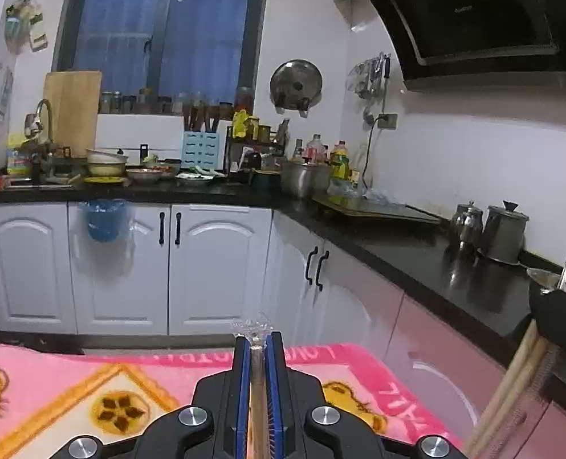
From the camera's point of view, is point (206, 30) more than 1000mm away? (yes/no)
Yes

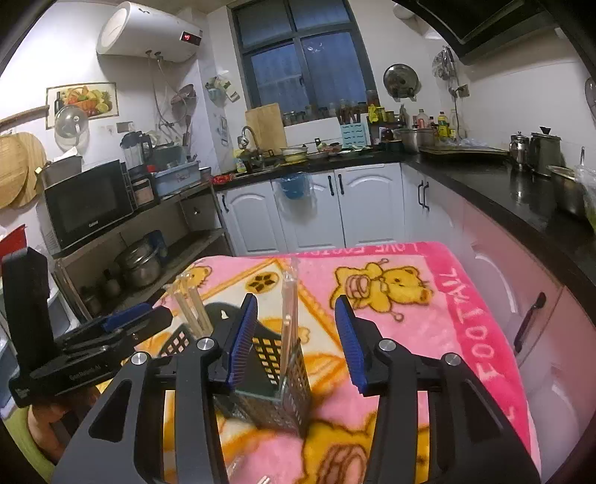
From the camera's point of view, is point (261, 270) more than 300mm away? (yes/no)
Yes

